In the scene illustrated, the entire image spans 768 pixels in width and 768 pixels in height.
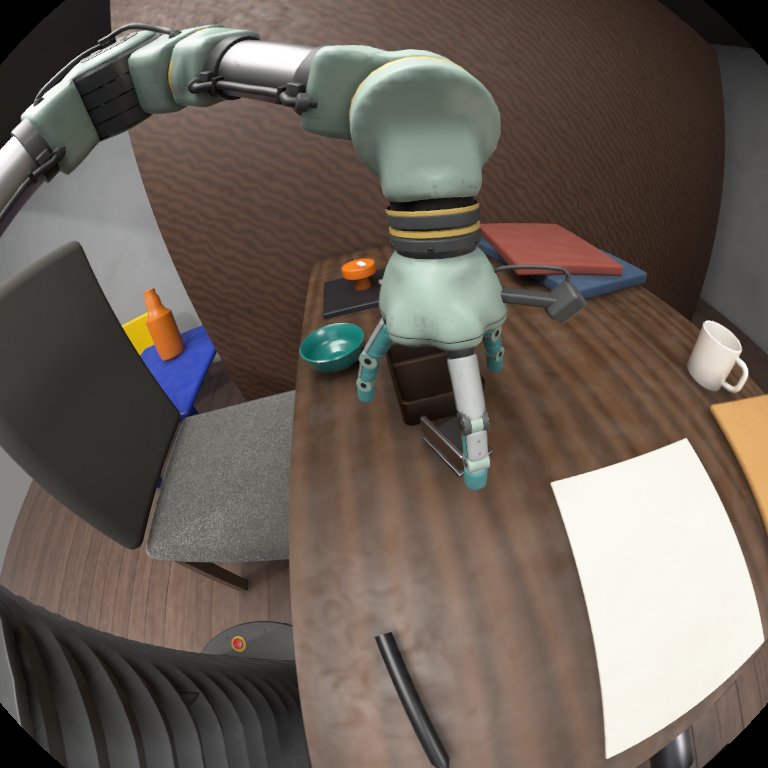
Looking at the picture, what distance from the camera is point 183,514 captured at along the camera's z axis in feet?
1.976

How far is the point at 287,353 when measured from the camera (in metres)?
1.216

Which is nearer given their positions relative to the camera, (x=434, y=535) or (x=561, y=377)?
(x=434, y=535)

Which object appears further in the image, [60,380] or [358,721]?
[60,380]

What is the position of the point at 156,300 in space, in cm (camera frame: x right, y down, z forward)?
(-107.5, -39.4, 110.0)

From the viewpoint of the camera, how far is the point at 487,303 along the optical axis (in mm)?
177

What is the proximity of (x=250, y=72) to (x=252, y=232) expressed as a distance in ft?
3.008

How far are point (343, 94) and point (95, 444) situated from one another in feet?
2.640

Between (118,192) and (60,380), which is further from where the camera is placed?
(118,192)

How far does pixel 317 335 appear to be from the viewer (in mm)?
518

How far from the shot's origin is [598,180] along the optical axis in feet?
2.807

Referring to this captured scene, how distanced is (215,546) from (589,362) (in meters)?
0.827

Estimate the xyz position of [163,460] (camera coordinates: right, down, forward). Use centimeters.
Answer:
(-66.5, 23.1, 71.7)

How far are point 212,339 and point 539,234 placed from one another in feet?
4.109

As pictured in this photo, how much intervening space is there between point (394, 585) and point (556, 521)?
17.5cm

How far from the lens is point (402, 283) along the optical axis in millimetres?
178

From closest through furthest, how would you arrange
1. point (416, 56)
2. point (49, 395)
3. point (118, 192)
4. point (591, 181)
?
point (416, 56) → point (49, 395) → point (591, 181) → point (118, 192)

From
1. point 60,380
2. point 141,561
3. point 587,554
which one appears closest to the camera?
point 587,554

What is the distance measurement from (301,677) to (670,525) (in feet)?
1.336

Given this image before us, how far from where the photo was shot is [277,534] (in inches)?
21.69

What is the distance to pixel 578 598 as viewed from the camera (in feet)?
0.615

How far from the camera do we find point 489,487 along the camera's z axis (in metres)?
0.300

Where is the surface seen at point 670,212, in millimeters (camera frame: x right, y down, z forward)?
(1610, -964, 932)
